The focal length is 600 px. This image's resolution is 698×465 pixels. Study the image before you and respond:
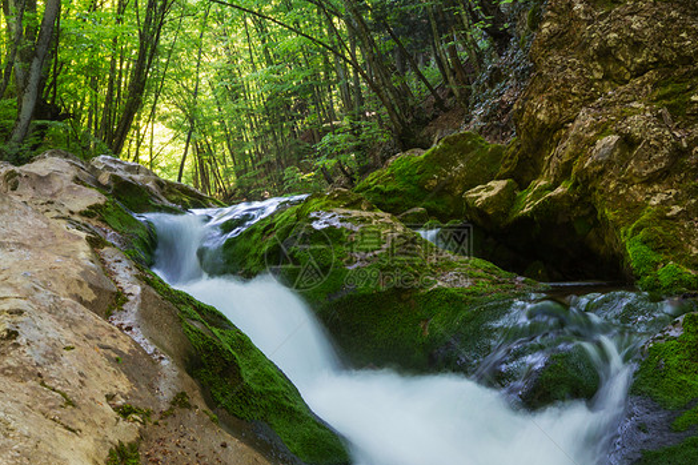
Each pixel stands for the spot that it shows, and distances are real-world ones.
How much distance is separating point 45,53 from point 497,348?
1189cm

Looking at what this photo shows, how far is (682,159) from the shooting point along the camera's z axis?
7.80m

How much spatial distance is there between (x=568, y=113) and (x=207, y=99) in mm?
22794

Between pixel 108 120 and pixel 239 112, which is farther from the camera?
pixel 239 112

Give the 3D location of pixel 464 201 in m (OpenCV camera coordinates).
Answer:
(2.06, -0.54, 10.68)

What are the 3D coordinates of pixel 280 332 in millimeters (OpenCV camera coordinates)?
(-935, 1378, 8251)

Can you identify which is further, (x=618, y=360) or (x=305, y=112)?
(x=305, y=112)

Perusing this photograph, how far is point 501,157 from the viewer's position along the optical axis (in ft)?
37.1

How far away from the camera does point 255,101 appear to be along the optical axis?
30.3 m

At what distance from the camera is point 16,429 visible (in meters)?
2.75

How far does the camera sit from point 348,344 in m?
7.88

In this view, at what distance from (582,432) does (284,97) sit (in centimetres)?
2236

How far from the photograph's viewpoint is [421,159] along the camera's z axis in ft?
38.8

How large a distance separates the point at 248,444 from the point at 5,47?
49.1 feet

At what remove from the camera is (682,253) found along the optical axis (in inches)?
276

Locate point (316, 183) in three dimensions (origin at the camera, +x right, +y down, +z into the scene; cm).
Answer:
(-128, -194, 2415)

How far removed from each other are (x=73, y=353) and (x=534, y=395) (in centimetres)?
439

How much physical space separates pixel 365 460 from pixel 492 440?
1.38 meters

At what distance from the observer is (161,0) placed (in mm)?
17404

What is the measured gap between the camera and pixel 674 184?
7.66 m

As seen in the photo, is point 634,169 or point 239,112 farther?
point 239,112

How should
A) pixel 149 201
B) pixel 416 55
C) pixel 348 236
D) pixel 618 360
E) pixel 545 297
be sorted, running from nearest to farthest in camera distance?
pixel 618 360 → pixel 545 297 → pixel 348 236 → pixel 149 201 → pixel 416 55

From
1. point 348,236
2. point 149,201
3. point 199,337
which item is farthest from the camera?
point 149,201
